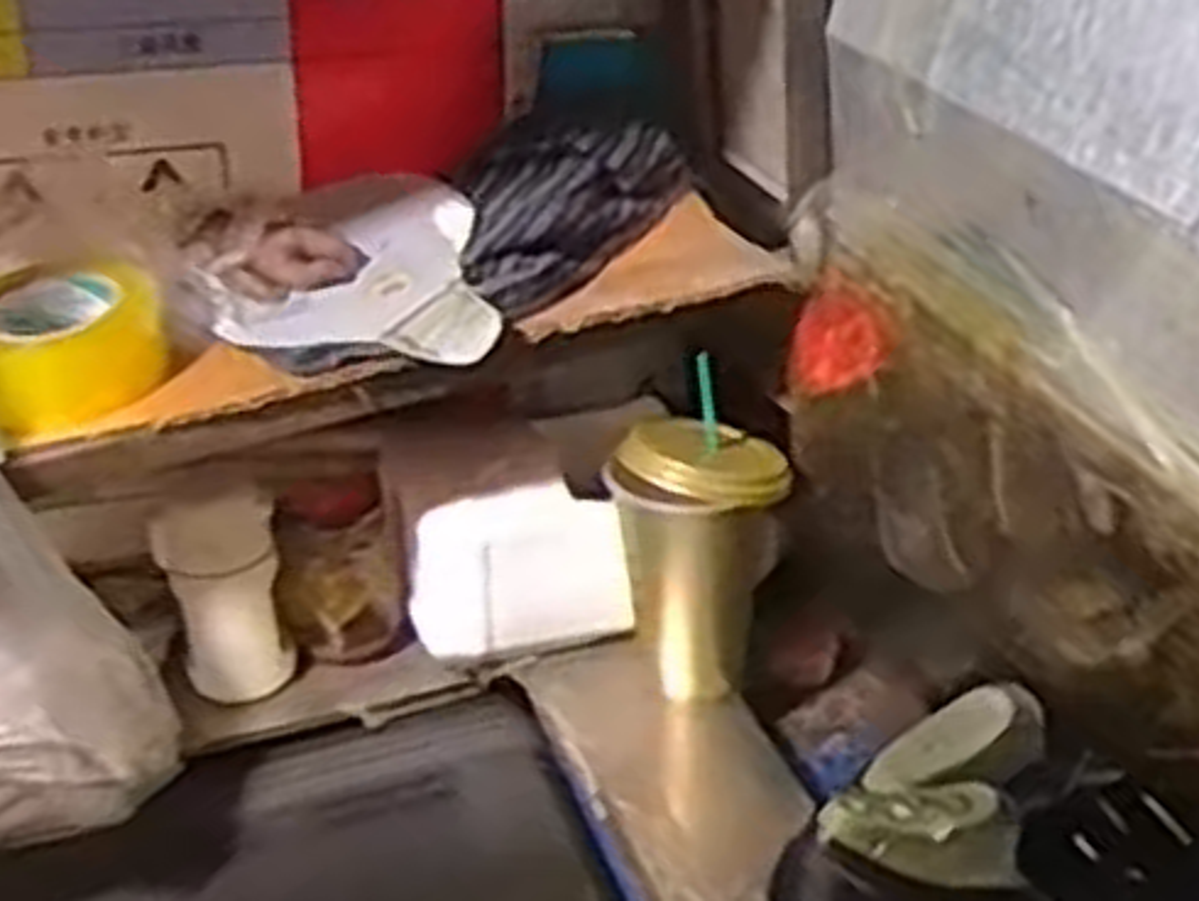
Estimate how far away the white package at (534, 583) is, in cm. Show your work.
Opposite edges: (410, 572), (628, 572)
Physical size ≈ 15.0 cm
Size in the image = 628 - 410 = 218 px
Focal length ≈ 1680 px
Distance from the camera = focal length × physical size / size in the image = 1680 × 15.0 / 218 = 115.6 cm
